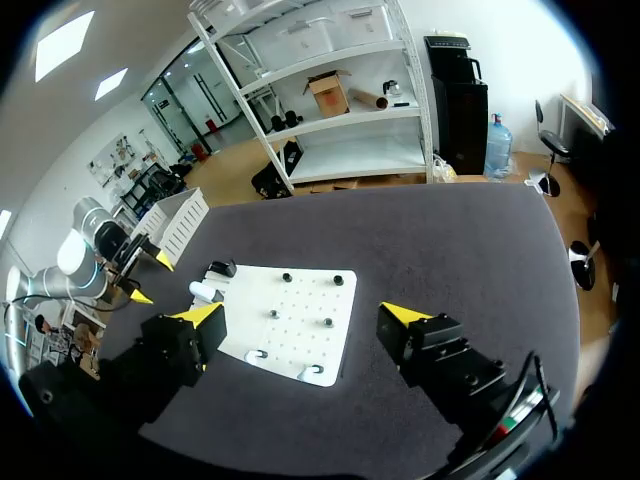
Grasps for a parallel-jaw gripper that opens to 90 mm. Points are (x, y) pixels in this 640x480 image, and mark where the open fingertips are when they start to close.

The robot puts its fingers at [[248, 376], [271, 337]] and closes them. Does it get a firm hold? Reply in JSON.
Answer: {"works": true}

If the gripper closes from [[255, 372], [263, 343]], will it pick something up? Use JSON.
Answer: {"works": true}

